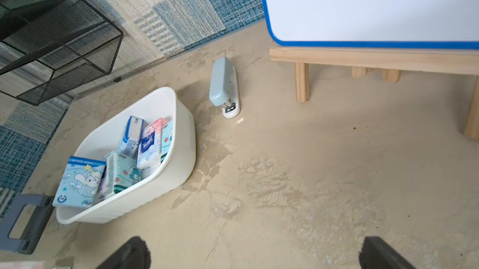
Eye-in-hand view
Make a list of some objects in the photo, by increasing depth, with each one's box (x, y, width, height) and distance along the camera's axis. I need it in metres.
white plastic bin: [56, 87, 140, 137]; 0.325 m
light blue stapler: [209, 57, 31, 61]; 0.341 m
tissue packet: [105, 152, 36, 47]; 0.366 m
tissue packet: [52, 156, 54, 52]; 0.372 m
tissue packet: [137, 119, 28, 51]; 0.380 m
tissue packet: [161, 120, 12, 42]; 0.391 m
tissue packet: [117, 116, 27, 42]; 0.396 m
tissue packet: [93, 165, 15, 40]; 0.401 m

